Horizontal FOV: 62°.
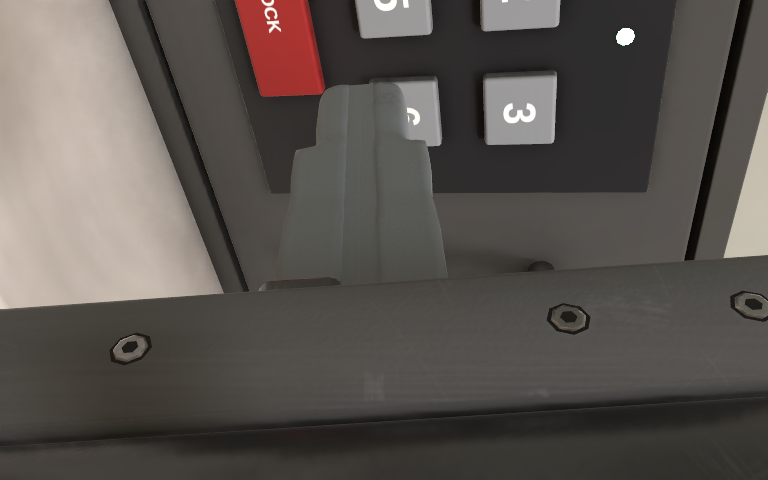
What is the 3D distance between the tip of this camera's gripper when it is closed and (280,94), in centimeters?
9.7

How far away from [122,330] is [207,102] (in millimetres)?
206

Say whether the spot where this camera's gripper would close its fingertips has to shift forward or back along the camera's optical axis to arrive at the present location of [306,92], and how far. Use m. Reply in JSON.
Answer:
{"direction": "forward", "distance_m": 0.084}

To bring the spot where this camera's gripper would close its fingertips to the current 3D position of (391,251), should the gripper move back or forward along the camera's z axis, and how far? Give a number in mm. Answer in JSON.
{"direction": "back", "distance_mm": 58}

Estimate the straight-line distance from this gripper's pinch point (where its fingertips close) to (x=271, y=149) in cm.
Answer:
11.9

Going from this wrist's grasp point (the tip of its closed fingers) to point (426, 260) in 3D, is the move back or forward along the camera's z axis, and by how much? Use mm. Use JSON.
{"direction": "back", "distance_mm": 60}

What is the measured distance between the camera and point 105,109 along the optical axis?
0.24 metres

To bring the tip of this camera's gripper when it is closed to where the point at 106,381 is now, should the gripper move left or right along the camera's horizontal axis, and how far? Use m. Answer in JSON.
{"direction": "left", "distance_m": 0.026}

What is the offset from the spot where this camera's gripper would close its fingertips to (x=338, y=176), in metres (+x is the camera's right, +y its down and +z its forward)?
(-0.004, 0.018, -0.040)

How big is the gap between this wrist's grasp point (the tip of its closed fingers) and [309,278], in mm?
76

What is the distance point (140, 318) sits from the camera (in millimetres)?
77

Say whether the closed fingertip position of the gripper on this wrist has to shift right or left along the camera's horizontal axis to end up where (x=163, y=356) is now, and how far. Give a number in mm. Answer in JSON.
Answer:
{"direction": "left", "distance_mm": 20}

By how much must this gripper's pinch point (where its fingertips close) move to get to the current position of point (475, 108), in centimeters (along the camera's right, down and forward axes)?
(4.0, -2.0, 8.1)

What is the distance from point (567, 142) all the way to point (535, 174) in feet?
0.06

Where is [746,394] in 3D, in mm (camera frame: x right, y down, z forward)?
(37, 16, 65)

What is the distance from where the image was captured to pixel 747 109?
0.744 ft

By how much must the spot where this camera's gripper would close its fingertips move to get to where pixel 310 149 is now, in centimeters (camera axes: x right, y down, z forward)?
(-1.0, 1.2, -3.1)

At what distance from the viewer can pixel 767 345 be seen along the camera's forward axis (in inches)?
2.65

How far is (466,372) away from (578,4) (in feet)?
0.59

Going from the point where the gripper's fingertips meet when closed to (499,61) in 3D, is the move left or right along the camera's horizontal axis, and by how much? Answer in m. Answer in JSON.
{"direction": "right", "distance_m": 0.046}
